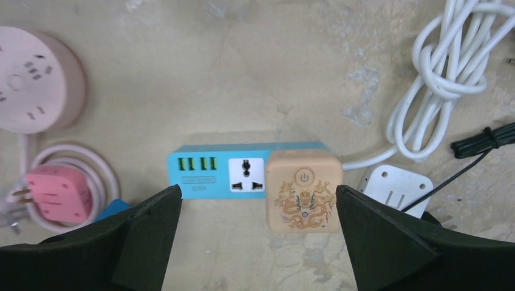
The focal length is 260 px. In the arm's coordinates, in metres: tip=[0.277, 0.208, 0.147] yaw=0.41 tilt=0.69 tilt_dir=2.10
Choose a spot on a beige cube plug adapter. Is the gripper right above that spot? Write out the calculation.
Beige cube plug adapter: at (305, 171)
Going straight down, the gripper lands at: (265, 177)
Error right in the picture: about 0.028 m
Error up in the picture: about 0.005 m
Picture right, in the arm's axes = (cos(yaw), sin(yaw)) = (cos(0.41), sin(0.41)) = (0.917, 0.399)
Picture up, in the arm's axes = (-sin(yaw), cos(yaw)) = (-0.399, 0.917)
Move = error right * picture right + error up * picture up = 0.028 * (0.917, 0.399) + 0.005 * (-0.399, 0.917) = (0.024, 0.016) m
New position = tip + move = (0.277, 0.208) + (0.024, 0.016) = (0.301, 0.224) m
Distance to move = sqrt(0.024^2 + 0.016^2) = 0.029 m
Lined up (within 0.02 m)? 0.029 >= 0.02, so no
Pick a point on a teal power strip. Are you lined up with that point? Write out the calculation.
Teal power strip: at (217, 171)
Going straight down, the gripper lands at: (265, 177)
Error right in the picture: about -0.052 m
Error up in the picture: about -0.008 m, ignoring height (the point only appears above the landing spot because of the viewpoint)
Picture right, in the arm's axes = (cos(yaw), sin(yaw)) = (cos(0.41), sin(0.41)) = (0.917, 0.399)
Picture up, in the arm's axes = (-sin(yaw), cos(yaw)) = (-0.399, 0.917)
Move = error right * picture right + error up * picture up = -0.052 * (0.917, 0.399) + (-0.008) * (-0.399, 0.917) = (-0.044, -0.028) m
New position = tip + move = (0.277, 0.208) + (-0.044, -0.028) = (0.233, 0.180) m
Distance to move = sqrt((-0.044)^2 + (-0.028)^2) = 0.052 m
Lined up (within 0.02 m)? 0.052 >= 0.02, so no
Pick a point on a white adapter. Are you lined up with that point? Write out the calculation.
White adapter: at (42, 75)
Going straight down, the gripper lands at: (265, 177)
Error right in the picture: about -0.215 m
Error up in the picture: about 0.084 m
Picture right, in the arm's axes = (cos(yaw), sin(yaw)) = (cos(0.41), sin(0.41)) = (0.917, 0.399)
Picture up, in the arm's axes = (-sin(yaw), cos(yaw)) = (-0.399, 0.917)
Move = error right * picture right + error up * picture up = -0.215 * (0.917, 0.399) + 0.084 * (-0.399, 0.917) = (-0.231, -0.009) m
New position = tip + move = (0.277, 0.208) + (-0.231, -0.009) = (0.046, 0.199) m
Distance to move = sqrt((-0.231)^2 + (-0.009)^2) = 0.231 m
Lined up (within 0.02 m)? 0.231 >= 0.02, so no
